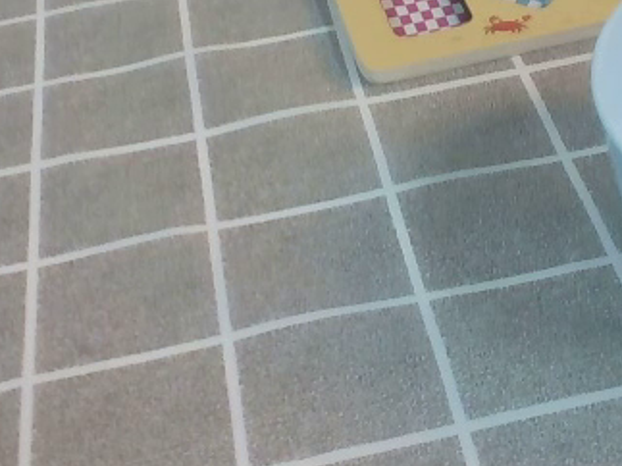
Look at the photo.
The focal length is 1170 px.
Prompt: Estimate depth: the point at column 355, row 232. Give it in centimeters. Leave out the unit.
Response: 29.8

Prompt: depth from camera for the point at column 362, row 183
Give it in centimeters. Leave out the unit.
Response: 31.0

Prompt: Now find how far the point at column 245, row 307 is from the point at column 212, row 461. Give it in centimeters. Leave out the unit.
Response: 4.3

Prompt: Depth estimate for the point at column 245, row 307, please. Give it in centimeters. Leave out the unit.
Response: 28.6

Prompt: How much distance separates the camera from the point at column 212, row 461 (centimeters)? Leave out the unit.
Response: 25.7

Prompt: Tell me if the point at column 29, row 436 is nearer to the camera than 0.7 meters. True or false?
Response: True.

